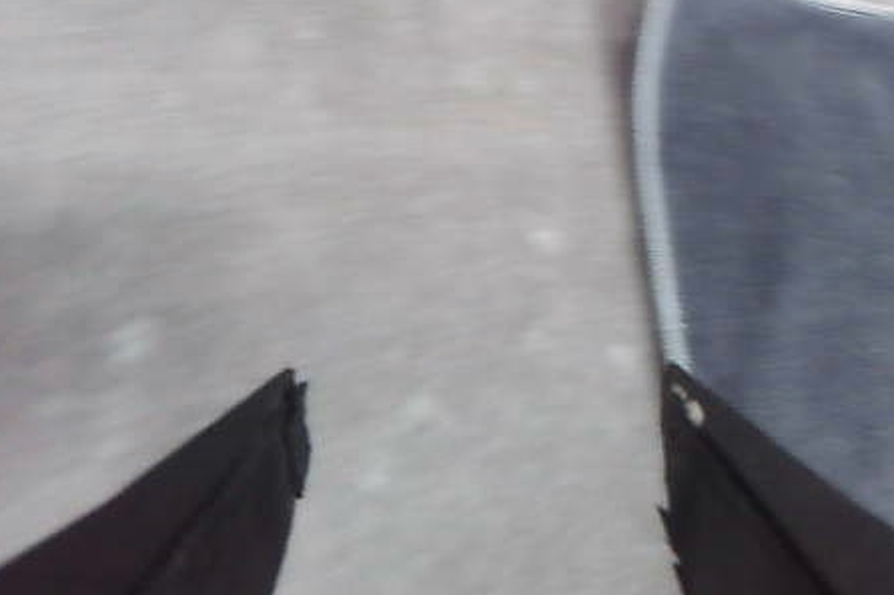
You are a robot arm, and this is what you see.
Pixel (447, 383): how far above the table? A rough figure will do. It's 0 mm up.
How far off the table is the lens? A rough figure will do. The camera is at 228 mm.
